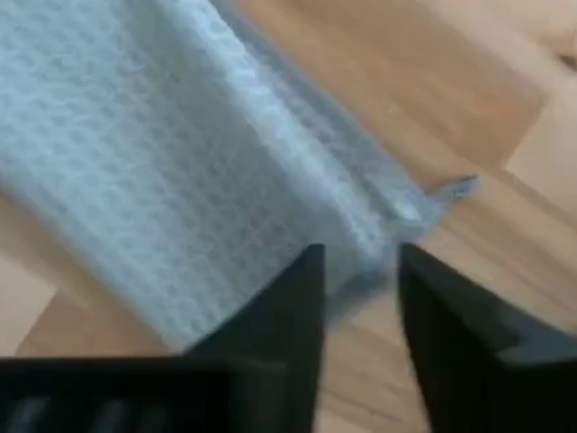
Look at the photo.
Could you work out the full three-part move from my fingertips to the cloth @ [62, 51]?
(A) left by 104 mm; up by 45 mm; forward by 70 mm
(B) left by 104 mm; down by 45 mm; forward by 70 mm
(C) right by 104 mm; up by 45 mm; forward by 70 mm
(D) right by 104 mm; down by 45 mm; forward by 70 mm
(A)
